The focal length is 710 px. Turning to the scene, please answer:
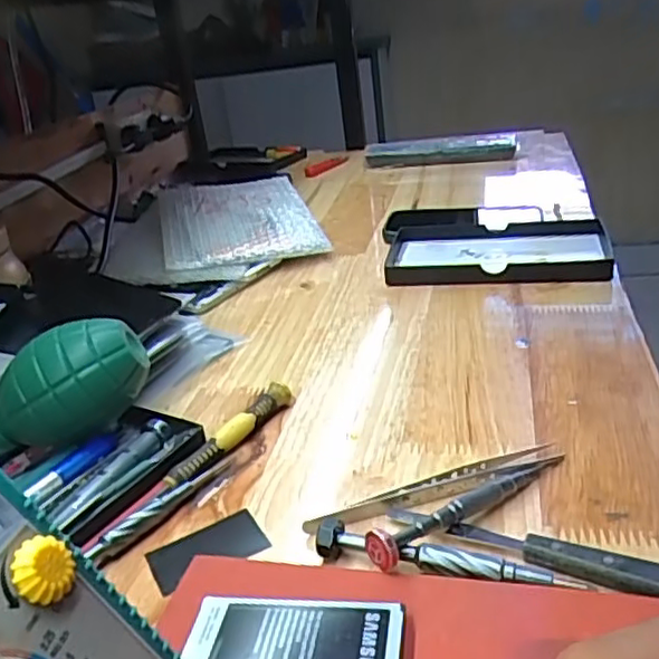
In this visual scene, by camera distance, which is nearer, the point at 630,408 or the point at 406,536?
the point at 406,536

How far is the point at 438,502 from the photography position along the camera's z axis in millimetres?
333

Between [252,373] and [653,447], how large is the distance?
0.814 feet

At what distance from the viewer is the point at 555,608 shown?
26.3 centimetres

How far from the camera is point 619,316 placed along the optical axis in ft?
1.60

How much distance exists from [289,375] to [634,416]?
0.690ft

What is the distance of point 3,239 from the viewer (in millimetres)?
587

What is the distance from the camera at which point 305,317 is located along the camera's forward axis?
1.777 feet

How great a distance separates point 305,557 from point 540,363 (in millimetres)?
205

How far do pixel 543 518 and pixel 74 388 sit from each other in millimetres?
238

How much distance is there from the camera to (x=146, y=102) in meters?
1.04

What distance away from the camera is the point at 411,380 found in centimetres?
43.8

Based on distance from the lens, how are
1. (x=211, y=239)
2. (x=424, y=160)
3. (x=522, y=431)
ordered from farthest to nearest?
(x=424, y=160) → (x=211, y=239) → (x=522, y=431)

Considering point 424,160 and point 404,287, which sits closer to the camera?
point 404,287

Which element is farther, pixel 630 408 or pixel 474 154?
pixel 474 154

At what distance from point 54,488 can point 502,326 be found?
304 mm

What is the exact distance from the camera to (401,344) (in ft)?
1.59

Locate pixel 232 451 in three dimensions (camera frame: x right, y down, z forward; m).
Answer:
(-0.053, 0.068, 0.389)

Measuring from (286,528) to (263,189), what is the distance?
52.1cm

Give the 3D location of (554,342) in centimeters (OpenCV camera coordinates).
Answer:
(14.9, 0.8, 46.7)

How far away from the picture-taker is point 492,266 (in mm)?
609

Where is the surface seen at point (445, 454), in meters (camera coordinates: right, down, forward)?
(0.060, 0.065, 0.368)

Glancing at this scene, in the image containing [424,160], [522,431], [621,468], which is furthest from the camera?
[424,160]
